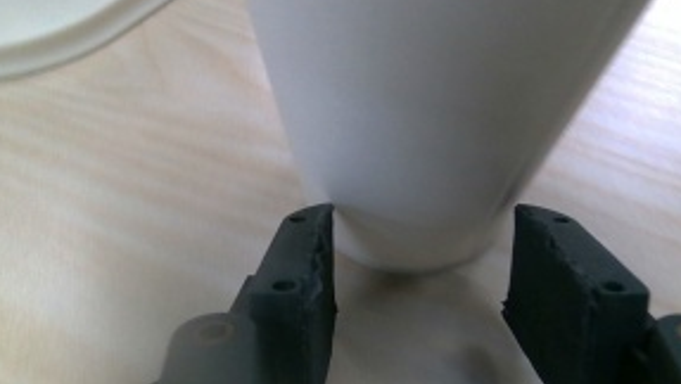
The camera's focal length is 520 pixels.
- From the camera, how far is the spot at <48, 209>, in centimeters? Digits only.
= 13.5
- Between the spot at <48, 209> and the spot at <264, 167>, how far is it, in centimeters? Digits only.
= 5.5
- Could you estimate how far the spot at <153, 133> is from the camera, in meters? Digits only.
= 0.150
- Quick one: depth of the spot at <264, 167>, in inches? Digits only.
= 5.6
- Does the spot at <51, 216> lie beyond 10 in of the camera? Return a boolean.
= False
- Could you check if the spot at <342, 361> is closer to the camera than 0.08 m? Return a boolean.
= False
